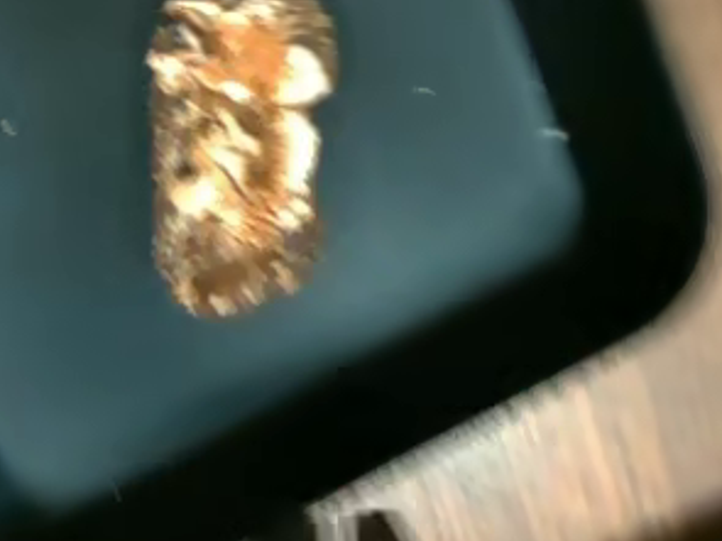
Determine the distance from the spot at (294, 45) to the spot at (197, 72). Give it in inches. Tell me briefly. Roughly 0.9 inches.
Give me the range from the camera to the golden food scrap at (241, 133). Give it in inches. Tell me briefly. 6.7 inches or so.
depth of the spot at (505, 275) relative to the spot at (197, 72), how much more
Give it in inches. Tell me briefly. About 1.1 inches.
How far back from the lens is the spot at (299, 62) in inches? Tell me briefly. About 6.8 inches from the camera.
